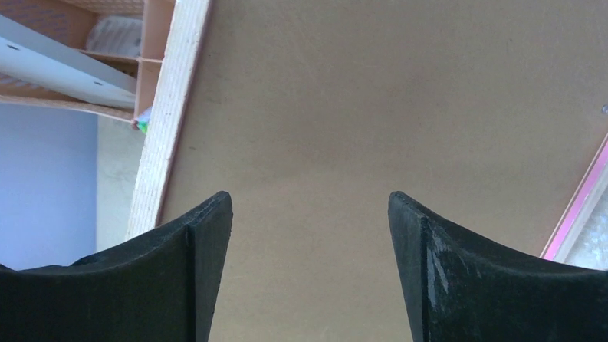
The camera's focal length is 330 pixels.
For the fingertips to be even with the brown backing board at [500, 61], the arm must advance 0.113 m.
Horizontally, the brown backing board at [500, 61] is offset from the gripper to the right.
